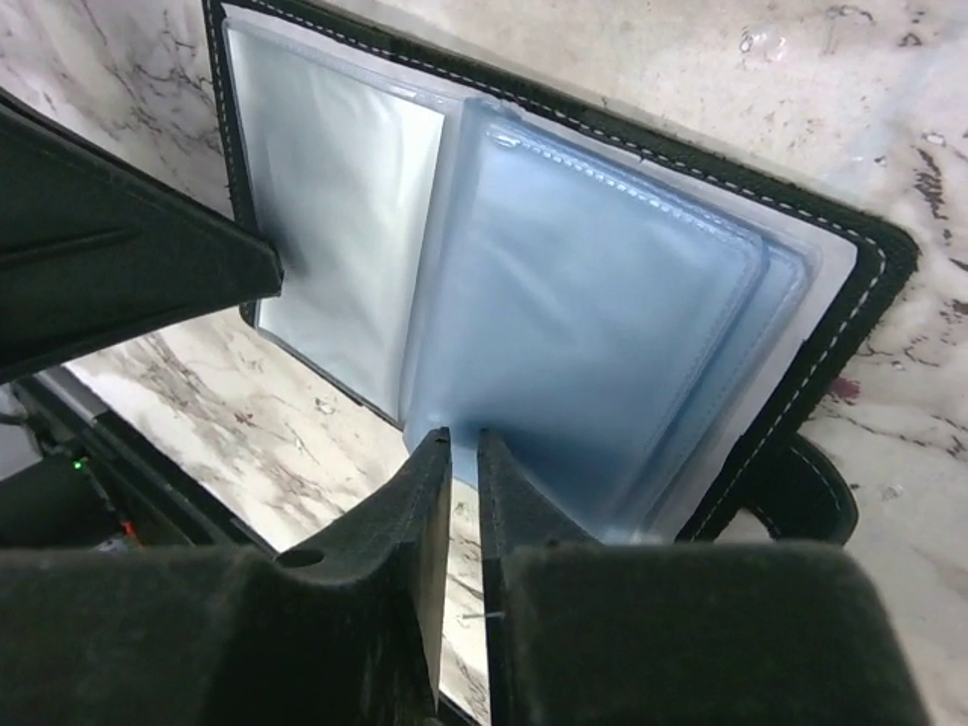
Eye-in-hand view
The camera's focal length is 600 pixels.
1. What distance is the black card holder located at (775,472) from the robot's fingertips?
About 2.8 inches
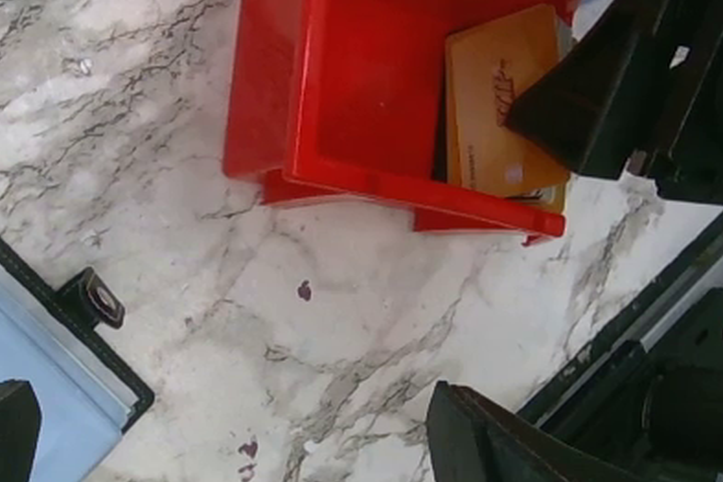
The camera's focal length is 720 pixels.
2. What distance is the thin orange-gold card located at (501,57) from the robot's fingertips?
About 10.4 inches
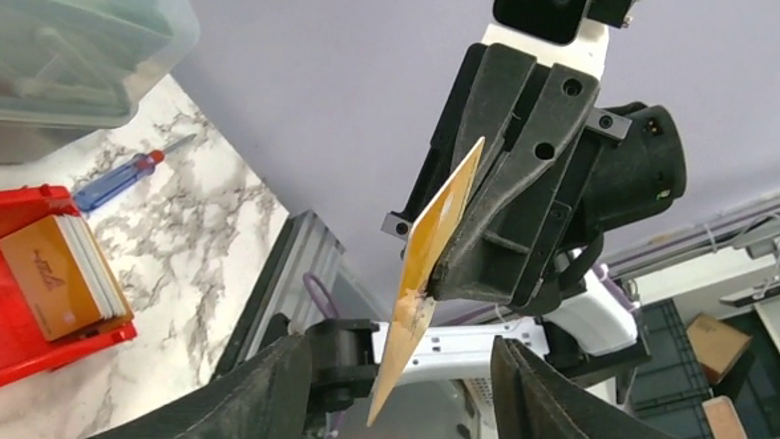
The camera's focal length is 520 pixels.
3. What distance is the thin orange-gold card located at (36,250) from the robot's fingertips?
About 14.9 inches
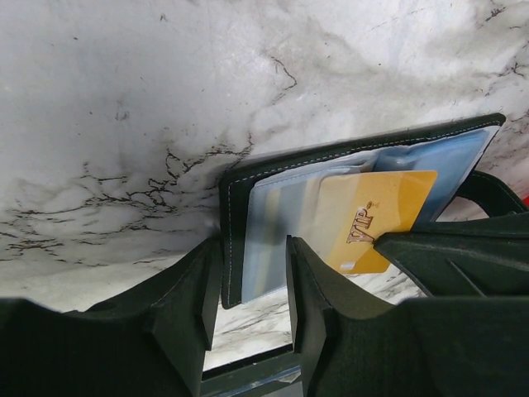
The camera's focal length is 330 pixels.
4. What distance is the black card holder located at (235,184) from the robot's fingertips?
About 1.5 inches
